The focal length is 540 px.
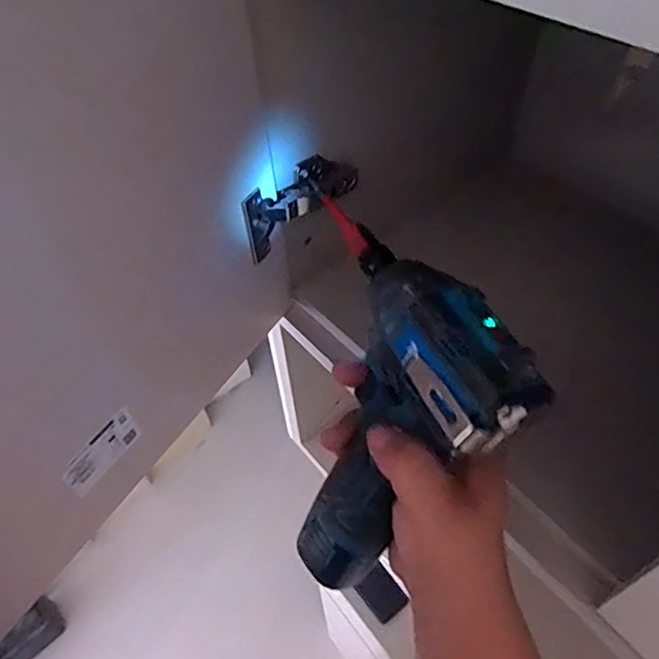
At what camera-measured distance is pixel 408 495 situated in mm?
282

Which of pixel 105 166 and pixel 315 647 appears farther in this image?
pixel 315 647

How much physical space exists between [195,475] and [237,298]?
6.686 ft

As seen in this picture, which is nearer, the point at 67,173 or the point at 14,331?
the point at 67,173

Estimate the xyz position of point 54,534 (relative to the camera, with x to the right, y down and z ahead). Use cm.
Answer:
(-18.6, 13.9, 36.3)

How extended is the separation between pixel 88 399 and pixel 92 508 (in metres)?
0.082

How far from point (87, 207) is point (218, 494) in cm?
213.5

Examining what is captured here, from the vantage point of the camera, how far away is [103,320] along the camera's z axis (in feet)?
1.162

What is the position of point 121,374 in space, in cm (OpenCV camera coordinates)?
(-14.7, 3.1, 37.9)

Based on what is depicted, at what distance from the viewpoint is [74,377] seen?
354 millimetres

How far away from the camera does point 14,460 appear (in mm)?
338

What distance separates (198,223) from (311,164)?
12.0 cm

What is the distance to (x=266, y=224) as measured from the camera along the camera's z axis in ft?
1.448

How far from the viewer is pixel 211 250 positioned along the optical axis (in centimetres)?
39.5

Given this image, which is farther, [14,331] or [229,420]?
[229,420]

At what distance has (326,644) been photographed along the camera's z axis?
6.303 ft

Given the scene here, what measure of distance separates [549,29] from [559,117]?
3.38 inches

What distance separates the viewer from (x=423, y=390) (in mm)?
269

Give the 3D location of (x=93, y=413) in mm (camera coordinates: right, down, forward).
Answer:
(-163, 58, 371)

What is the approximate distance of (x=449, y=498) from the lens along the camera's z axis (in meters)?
0.279

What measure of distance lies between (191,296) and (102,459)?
0.130 meters

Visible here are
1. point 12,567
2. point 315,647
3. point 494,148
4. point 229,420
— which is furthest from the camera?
point 229,420

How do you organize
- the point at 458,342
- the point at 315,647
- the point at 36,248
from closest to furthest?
the point at 458,342
the point at 36,248
the point at 315,647
